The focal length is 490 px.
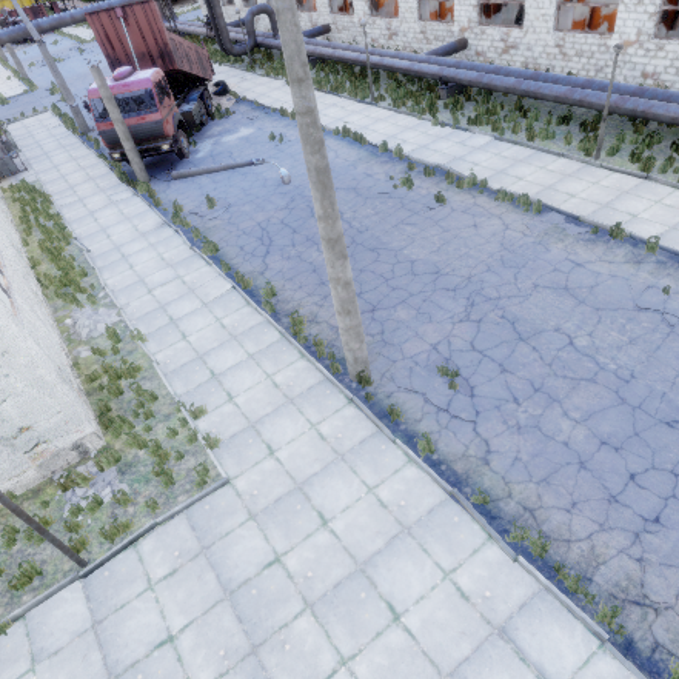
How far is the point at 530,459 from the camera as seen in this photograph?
350 inches

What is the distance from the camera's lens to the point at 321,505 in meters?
8.91

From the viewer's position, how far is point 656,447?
8.63 metres

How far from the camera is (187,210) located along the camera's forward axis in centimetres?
1945

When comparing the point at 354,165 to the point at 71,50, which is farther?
the point at 71,50

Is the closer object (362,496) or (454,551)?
(454,551)

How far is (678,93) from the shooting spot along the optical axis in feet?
54.4

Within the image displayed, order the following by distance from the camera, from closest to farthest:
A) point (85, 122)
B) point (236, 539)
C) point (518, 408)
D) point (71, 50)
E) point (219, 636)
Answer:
point (219, 636) → point (236, 539) → point (518, 408) → point (85, 122) → point (71, 50)

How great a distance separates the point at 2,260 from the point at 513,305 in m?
12.8

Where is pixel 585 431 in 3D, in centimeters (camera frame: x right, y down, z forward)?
(461, 175, 911)

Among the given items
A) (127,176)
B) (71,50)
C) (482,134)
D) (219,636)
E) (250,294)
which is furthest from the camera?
(71,50)

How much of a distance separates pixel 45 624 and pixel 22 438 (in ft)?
11.7

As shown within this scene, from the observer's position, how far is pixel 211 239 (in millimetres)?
17317

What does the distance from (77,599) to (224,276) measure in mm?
9369

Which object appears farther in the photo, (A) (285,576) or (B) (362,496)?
(B) (362,496)

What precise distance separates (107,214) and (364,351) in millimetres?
15035

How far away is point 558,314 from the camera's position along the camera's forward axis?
11.6 metres

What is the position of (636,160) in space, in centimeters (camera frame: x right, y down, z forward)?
(963, -574, 1616)

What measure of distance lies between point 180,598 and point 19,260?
12238mm

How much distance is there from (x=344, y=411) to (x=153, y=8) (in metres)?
20.8

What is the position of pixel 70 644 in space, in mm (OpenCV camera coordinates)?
(-4341, 4930, 7765)

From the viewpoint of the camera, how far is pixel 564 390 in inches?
390

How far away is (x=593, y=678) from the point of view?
6.32 meters
